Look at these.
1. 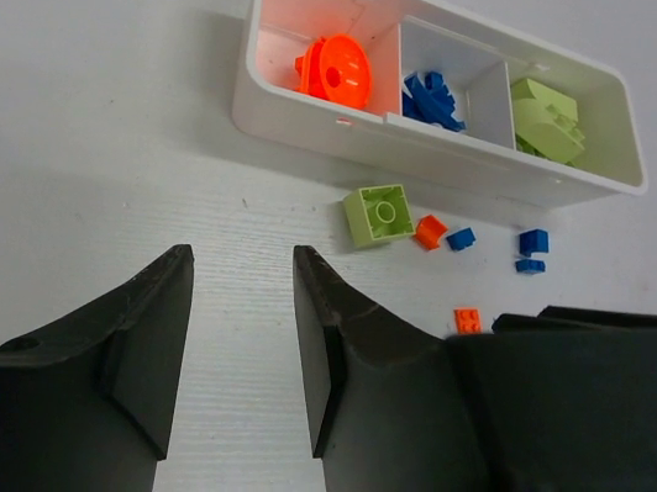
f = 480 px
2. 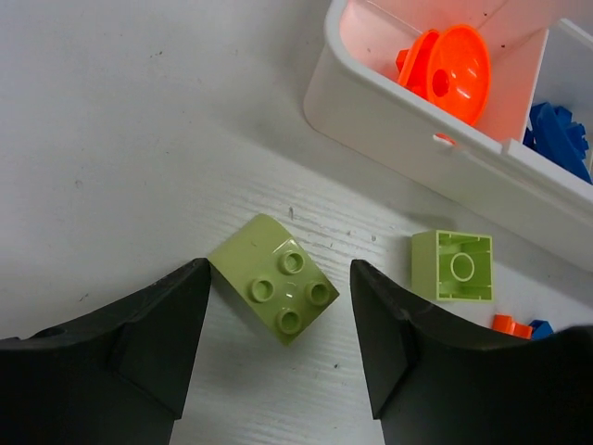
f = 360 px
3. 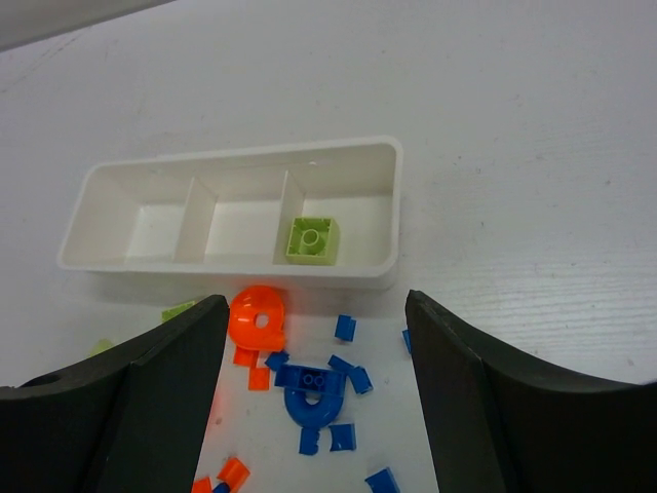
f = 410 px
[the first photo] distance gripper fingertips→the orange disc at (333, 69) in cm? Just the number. 18.1
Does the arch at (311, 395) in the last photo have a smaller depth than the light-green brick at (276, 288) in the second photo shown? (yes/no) no
